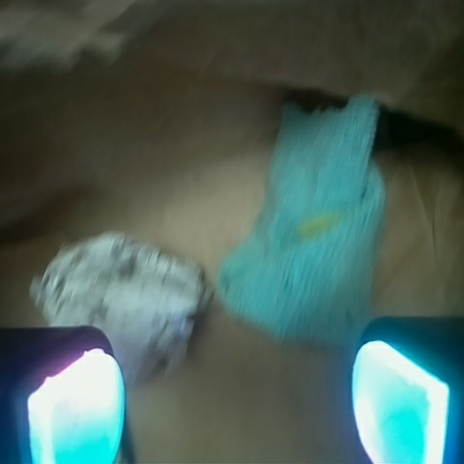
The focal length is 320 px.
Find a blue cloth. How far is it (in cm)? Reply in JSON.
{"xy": [296, 280], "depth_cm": 10.4}
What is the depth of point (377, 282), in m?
0.139
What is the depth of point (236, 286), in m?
0.116
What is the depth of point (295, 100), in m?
0.133
